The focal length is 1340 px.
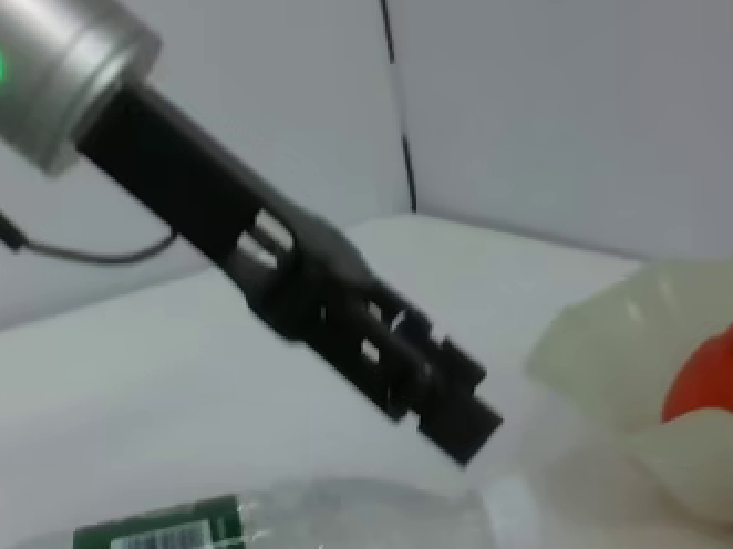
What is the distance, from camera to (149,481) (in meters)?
0.616

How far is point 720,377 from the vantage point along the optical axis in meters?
0.491

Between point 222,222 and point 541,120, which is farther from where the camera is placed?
point 541,120

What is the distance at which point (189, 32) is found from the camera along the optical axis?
35.92 inches

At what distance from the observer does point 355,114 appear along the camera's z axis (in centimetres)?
99.3

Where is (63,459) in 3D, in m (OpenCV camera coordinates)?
(-0.149, 0.091, 0.658)

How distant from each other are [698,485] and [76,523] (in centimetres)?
26.9

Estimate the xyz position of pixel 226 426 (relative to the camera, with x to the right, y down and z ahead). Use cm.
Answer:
(-6.9, 7.5, 66.5)

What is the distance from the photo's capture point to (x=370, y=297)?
404mm

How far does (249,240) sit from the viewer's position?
398 millimetres

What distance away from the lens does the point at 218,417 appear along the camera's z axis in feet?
2.234

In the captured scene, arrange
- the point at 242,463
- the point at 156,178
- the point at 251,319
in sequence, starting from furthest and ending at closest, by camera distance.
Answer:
the point at 251,319, the point at 242,463, the point at 156,178

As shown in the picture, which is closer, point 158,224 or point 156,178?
point 156,178

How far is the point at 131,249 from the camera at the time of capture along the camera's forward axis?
930mm

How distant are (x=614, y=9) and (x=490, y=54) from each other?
0.132 m

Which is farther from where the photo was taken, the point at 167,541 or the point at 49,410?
the point at 49,410

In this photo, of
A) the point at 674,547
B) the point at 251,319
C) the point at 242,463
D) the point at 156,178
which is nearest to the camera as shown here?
the point at 156,178

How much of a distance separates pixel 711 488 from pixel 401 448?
0.590ft

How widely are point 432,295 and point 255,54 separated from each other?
0.238 m

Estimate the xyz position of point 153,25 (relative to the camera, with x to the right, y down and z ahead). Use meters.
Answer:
(-0.144, -0.170, 0.899)

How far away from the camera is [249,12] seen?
93.0 cm

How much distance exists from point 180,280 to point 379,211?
0.553 feet

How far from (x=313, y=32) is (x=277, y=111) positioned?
0.206 ft
